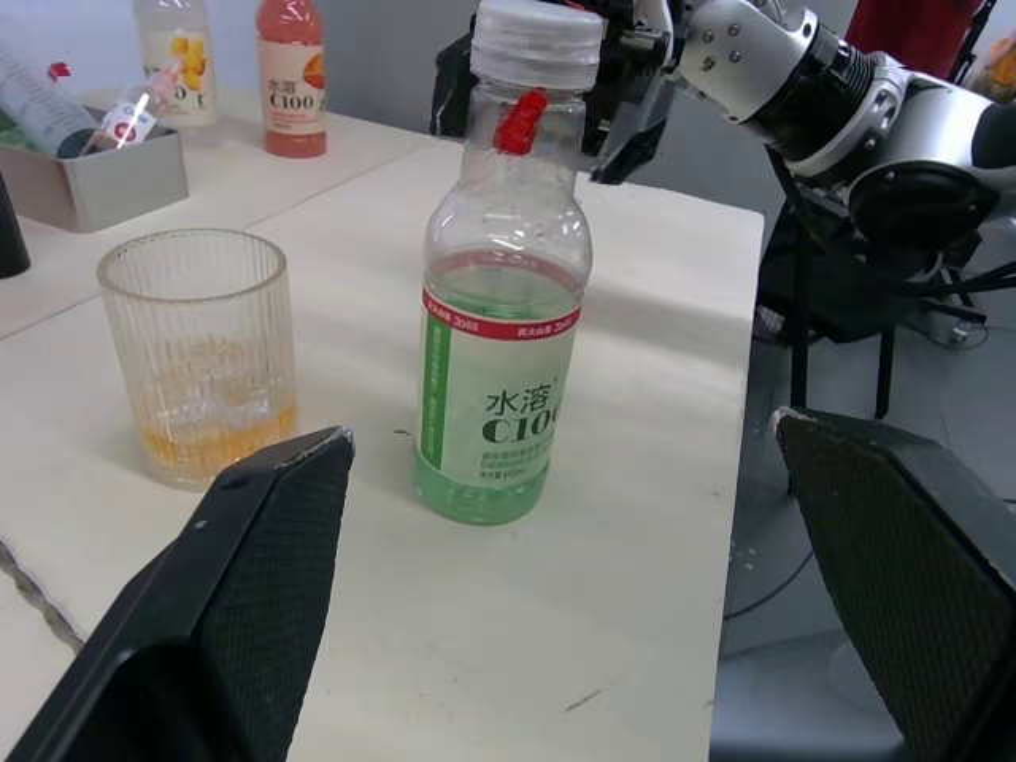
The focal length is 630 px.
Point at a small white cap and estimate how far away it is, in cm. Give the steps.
Pixel: (531, 43)
Endpoints: (473, 35), (599, 53)
Apparent size = sqrt((599 - 473)^2 + (53 - 35)^2) = 127 px
Physical size ≈ 3.9 cm
Distance from the camera = focal length * physical size / apparent size = 630 * 3.9 / 127 = 19.3 cm
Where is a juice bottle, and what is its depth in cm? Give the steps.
Pixel: (170, 24)
Endpoints: (144, 71), (211, 60)
Apparent size = sqrt((211 - 144)^2 + (71 - 60)^2) = 68 px
Physical size ≈ 6.2 cm
Distance from the camera = focal length * physical size / apparent size = 630 * 6.2 / 68 = 57.4 cm
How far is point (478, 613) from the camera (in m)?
0.237
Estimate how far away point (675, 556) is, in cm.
27.2
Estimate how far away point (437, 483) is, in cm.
26.8
